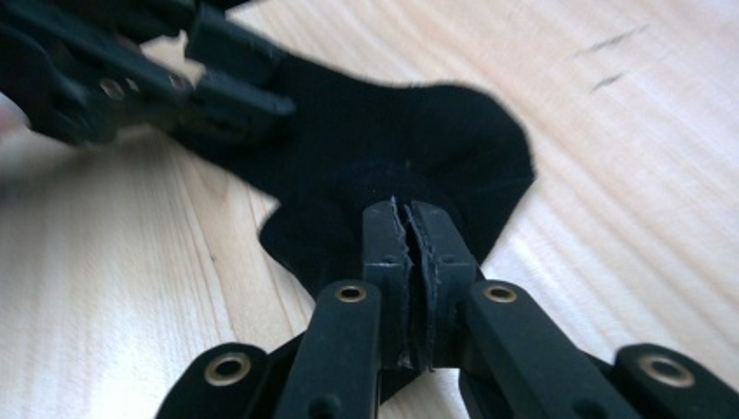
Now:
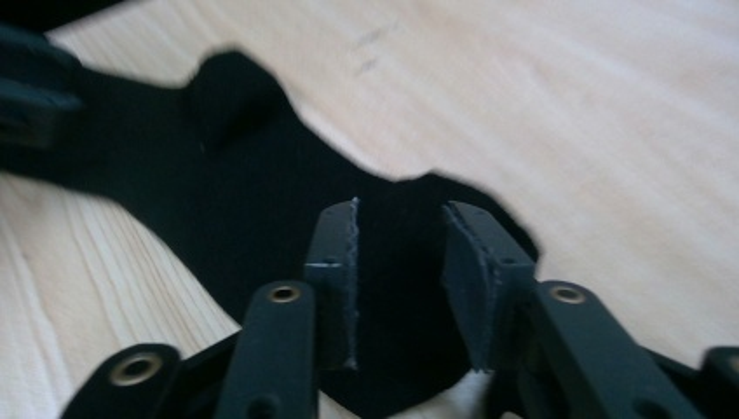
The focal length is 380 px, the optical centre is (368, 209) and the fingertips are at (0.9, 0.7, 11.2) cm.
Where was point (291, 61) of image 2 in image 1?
[506, 67]
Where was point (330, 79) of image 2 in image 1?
[558, 95]
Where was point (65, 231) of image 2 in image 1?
[250, 234]
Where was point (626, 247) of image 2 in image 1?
out of view
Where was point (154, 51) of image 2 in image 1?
[341, 34]
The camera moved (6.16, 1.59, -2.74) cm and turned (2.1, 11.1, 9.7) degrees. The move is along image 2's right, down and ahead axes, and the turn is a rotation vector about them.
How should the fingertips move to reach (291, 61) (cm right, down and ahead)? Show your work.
Match in image 1: (506, 67)
Lens distortion: small
Corrected for the turn = (506, 67) rotated by (-2.1, -11.1, -9.7) degrees = (403, 74)
Parallax in x = 403 - 291 = 112 px
Pixels from centre = 403 - 368 = 35 px
Depth = (focal length * move right - pixels from centre * move ahead) / parallax = (380 * 6.16 - 35 * (-2.74)) / 112 = (2340.8 - (-95.9)) / 112 = 2436.7 / 112 = 21.8 cm
Right of the camera = (x - centre x) * depth / focal length = (291 - 368) * 21.8 / 380 = -4.4 cm
Down from the camera = (y - centre y) * depth / focal length = (61 - 209) * 21.8 / 380 = -8.5 cm
Offset = (right, down, depth) - fingertips = (-4.4, -8.5, 21.8) - (0.9, 0.7, 11.2) = (-5.3, -9.2, 10.6) cm
Is that point where the fingertips would close? no
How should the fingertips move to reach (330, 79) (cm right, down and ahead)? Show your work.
Match in image 1: (558, 95)
Lens distortion: small
Corrected for the turn = (558, 95) rotated by (-2.1, -11.1, -9.7) degrees = (453, 95)
Parallax in x = 453 - 330 = 123 px
Pixels from centre = 453 - 368 = 85 px
Depth = (focal length * move right - pixels from centre * move ahead) / parallax = (380 * 6.16 - 85 * (-2.74)) / 123 = (2340.8 - (-232.9)) / 123 = 2573.7 / 123 = 20.9 cm
Right of the camera = (x - centre x) * depth / focal length = (330 - 368) * 20.9 / 380 = -2.1 cm
Down from the camera = (y - centre y) * depth / focal length = (79 - 209) * 20.9 / 380 = -7.2 cm
Offset = (right, down, depth) - fingertips = (-2.1, -7.2, 20.9) - (0.9, 0.7, 11.2) = (-3.0, -7.9, 9.7) cm
Is that point where the fingertips would close? no
